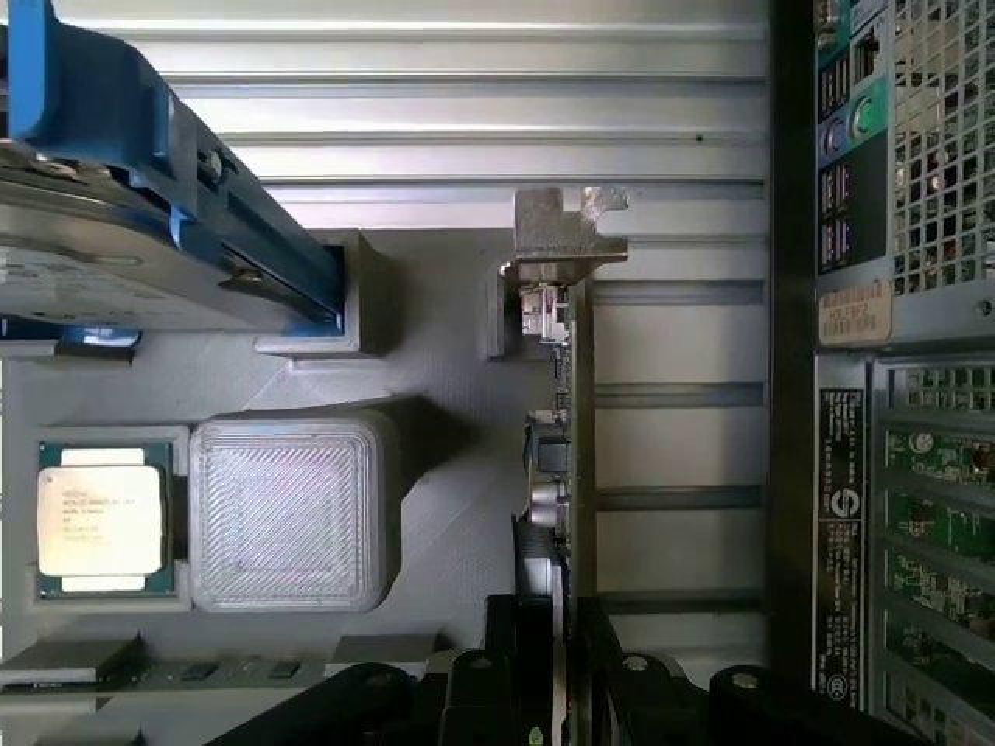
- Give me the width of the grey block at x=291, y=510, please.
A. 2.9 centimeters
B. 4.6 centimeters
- A. 2.9 centimeters
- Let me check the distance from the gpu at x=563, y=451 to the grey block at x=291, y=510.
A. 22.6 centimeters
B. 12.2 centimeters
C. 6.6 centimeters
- C. 6.6 centimeters
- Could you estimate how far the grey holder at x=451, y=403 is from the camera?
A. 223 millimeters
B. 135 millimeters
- A. 223 millimeters
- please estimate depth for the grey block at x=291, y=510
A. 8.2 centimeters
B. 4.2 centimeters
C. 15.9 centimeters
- A. 8.2 centimeters
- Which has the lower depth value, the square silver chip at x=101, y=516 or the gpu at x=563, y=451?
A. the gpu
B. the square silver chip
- A. the gpu
